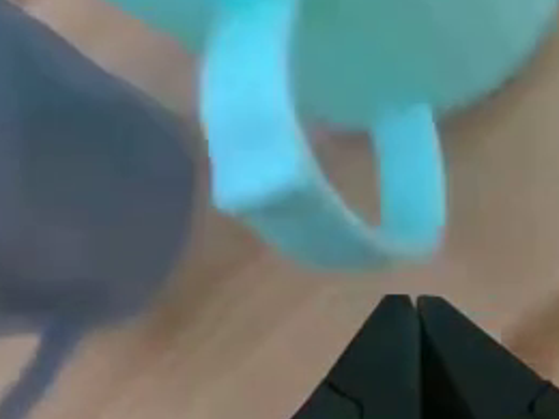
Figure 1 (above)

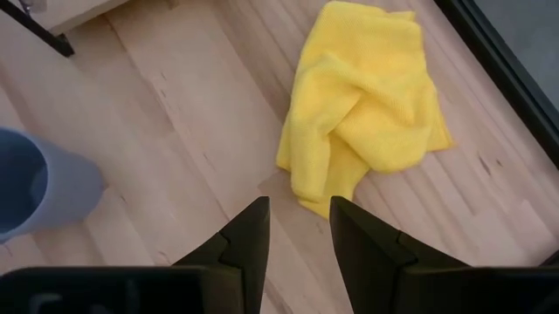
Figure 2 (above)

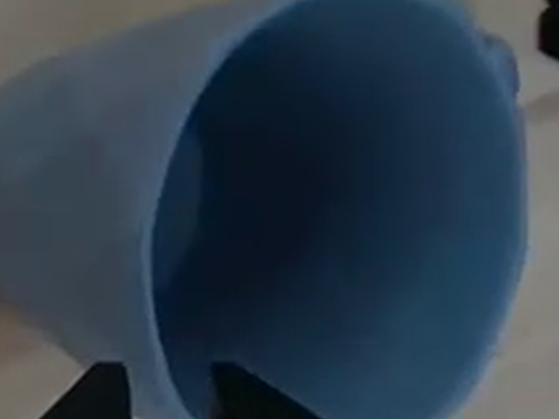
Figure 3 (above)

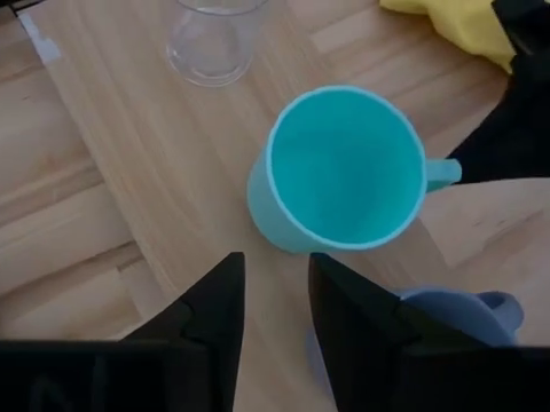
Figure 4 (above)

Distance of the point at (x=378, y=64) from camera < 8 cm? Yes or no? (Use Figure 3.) No.
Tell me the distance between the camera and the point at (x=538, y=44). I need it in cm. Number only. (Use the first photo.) 15.4
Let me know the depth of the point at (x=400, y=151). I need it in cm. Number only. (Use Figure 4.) 21.6
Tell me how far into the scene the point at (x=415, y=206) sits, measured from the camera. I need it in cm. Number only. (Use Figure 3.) 18.7
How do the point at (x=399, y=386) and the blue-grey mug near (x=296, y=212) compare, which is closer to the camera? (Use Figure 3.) point at (x=399, y=386)
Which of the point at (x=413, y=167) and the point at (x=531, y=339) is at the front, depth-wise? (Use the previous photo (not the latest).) point at (x=413, y=167)
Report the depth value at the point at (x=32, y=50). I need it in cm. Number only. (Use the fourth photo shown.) 29.9
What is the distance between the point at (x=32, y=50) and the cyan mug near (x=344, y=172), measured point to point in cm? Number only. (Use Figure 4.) 27.9
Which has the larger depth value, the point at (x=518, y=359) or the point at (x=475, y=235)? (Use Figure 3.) point at (x=518, y=359)
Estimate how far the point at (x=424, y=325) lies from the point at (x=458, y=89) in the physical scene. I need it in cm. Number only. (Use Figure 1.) 6.1
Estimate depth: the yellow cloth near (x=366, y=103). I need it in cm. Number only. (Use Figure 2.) 31.9
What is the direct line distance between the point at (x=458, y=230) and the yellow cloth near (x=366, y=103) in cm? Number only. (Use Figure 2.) 19.4
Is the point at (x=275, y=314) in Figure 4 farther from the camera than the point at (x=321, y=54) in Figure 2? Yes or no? No.
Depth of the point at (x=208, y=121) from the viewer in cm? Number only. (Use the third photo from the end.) 33.3
